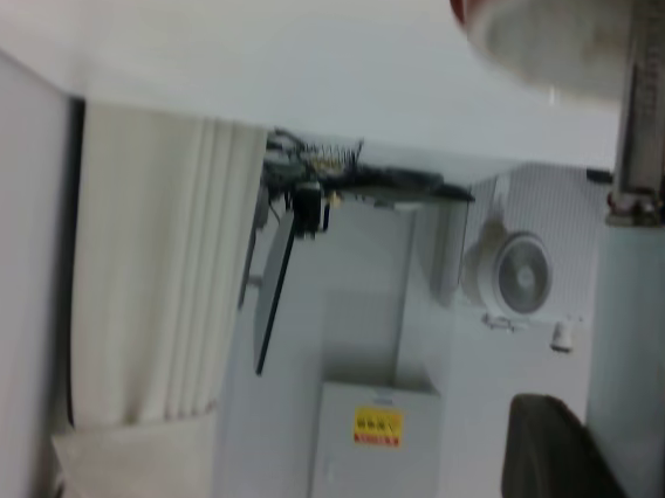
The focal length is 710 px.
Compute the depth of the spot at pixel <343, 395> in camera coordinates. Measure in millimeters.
3490 mm
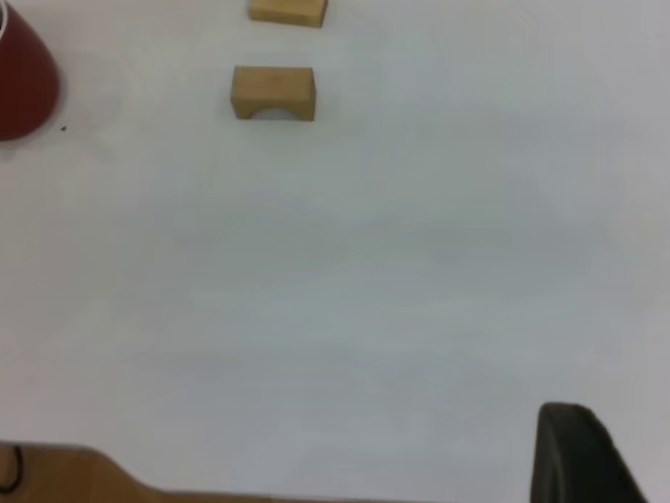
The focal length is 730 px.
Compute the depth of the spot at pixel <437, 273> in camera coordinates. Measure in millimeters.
524 mm
